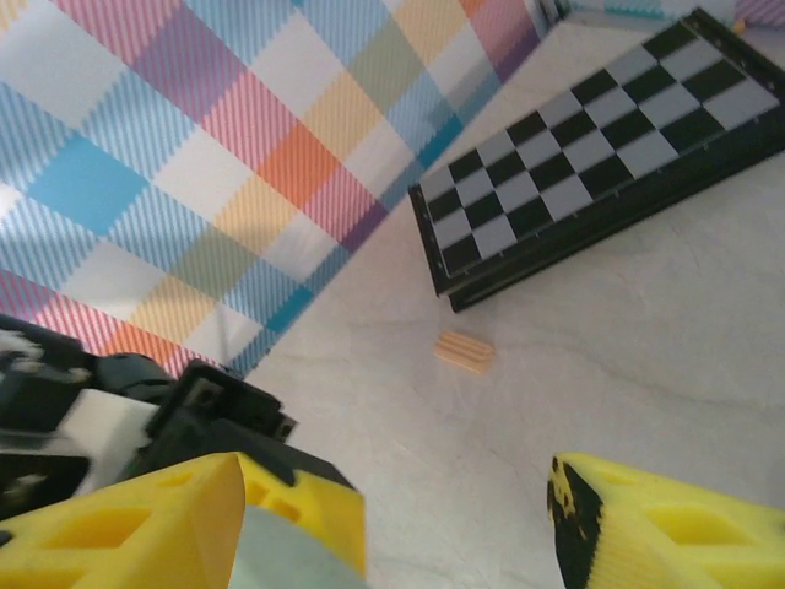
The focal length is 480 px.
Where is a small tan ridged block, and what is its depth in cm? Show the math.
Pixel: (464, 351)
Endpoints: (437, 340), (490, 361)
Span in pixels = √((490 - 437)² + (361 - 340)²) = 57 px
Actual span ≈ 6.2 cm
Depth = focal length × actual span / span in pixels = 480 × 6.2 / 57 = 52.2 cm
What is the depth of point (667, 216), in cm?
45.1
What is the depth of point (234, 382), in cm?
19.7
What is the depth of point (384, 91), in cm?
65.2
